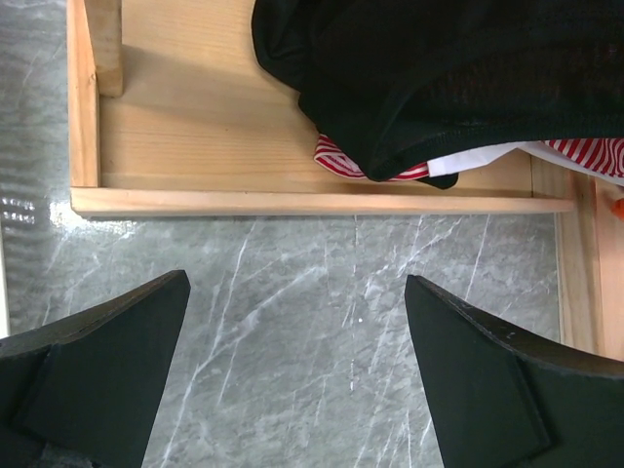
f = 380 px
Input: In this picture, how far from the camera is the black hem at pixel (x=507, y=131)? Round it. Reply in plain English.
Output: It's about 22 cm away.
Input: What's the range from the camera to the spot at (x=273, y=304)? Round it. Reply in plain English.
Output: The camera is 37 cm from the spot at (x=273, y=304).
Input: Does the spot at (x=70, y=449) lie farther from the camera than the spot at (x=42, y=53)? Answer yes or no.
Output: no
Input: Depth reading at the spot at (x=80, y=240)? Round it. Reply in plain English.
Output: About 30 cm from the camera.
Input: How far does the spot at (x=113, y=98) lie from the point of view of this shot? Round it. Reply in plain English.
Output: It's 31 cm away.
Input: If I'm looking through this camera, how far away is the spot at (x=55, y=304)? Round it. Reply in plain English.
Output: Around 29 cm.
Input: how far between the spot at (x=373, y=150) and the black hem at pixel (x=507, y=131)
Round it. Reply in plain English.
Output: Around 9 cm, point to point.
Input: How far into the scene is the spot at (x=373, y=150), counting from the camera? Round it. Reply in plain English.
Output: Depth: 28 cm.
